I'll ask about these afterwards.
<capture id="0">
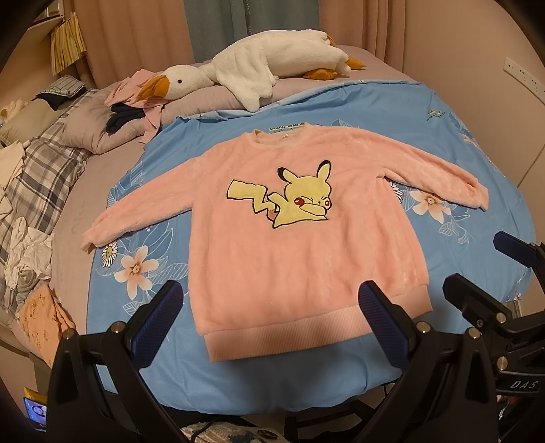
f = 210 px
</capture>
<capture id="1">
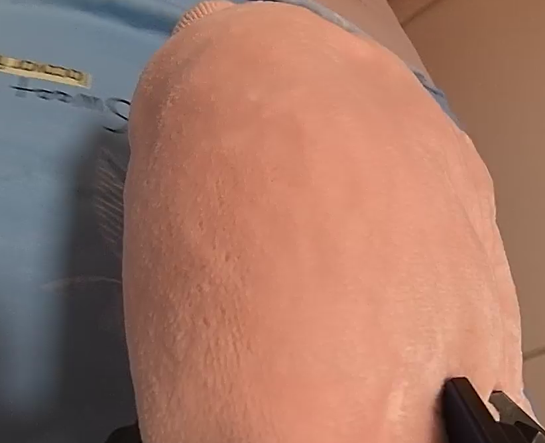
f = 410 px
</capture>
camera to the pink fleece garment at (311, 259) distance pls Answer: 4.0 inches
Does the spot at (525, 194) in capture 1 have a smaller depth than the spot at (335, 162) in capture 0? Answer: no
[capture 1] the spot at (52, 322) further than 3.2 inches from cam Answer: yes
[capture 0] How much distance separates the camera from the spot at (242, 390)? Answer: 7.7 inches
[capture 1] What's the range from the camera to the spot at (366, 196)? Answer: 4.5 inches
